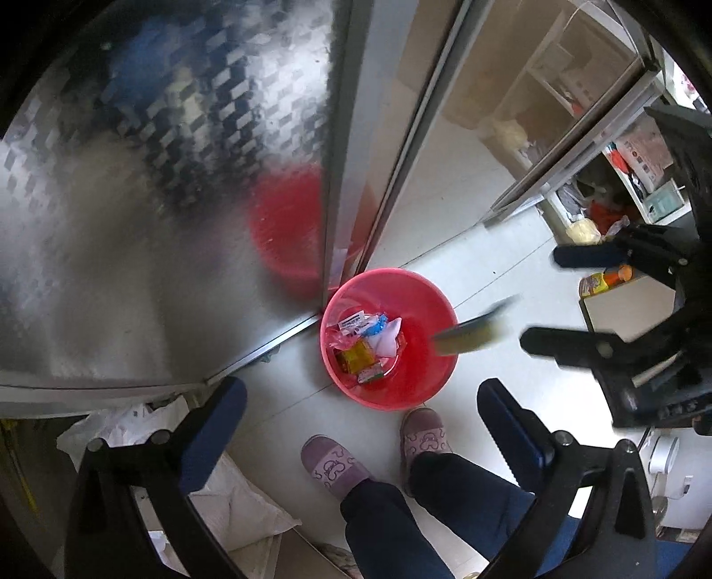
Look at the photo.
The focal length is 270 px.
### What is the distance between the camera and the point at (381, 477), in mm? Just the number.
542

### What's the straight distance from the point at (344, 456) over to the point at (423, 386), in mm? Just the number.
254

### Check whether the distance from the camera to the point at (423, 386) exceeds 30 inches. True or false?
False

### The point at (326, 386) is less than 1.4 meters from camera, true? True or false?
True

